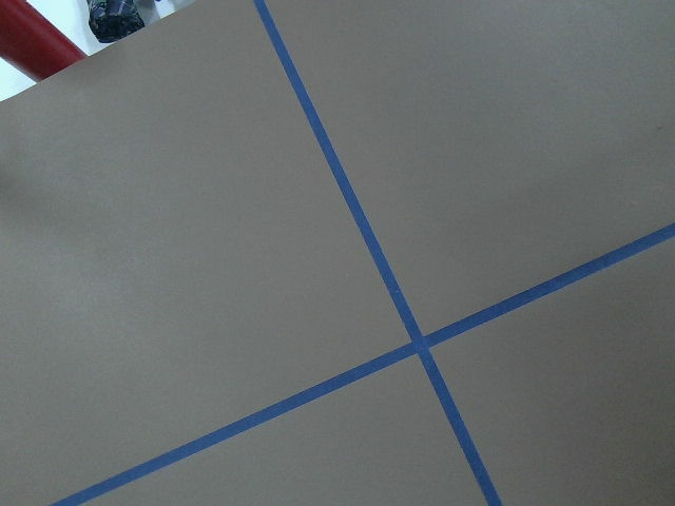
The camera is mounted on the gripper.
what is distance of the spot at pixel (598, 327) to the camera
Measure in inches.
15.3
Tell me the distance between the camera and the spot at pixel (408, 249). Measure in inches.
16.6
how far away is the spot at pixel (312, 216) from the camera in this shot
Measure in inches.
17.3
